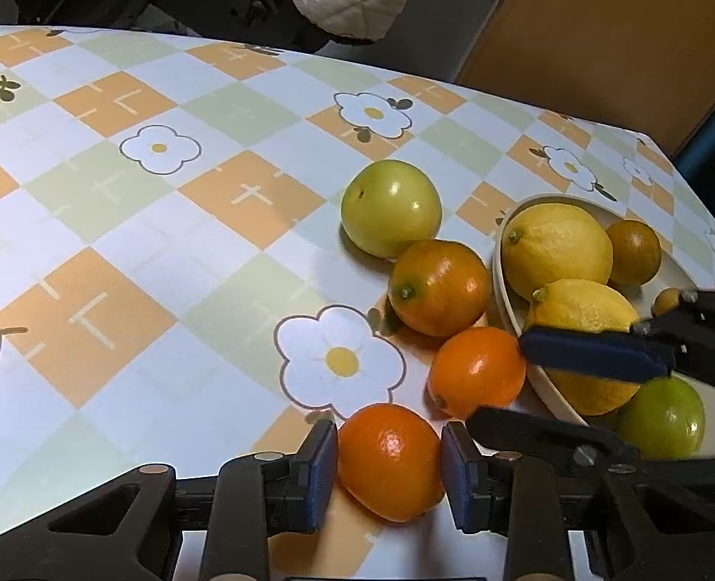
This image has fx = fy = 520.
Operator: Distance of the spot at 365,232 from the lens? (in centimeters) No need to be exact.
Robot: roughly 23cm
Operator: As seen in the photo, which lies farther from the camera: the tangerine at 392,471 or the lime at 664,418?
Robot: the lime
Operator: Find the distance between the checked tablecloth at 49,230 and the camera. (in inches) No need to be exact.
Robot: roughly 8in
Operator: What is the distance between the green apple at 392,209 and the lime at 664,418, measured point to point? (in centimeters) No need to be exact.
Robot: roughly 16cm
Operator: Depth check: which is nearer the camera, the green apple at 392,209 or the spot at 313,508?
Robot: the spot at 313,508
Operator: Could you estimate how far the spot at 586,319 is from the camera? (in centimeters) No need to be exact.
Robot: roughly 20cm
